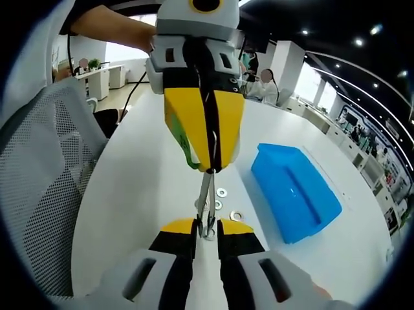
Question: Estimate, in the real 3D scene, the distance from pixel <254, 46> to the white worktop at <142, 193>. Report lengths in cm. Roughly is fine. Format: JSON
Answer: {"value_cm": 199}

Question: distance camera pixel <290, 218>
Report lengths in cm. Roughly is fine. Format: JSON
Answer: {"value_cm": 14}

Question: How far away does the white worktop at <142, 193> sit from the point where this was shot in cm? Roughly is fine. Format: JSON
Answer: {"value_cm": 16}

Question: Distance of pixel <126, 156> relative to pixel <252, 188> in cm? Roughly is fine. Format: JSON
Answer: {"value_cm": 22}

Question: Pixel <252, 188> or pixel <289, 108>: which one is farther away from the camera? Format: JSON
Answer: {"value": "pixel <289, 108>"}

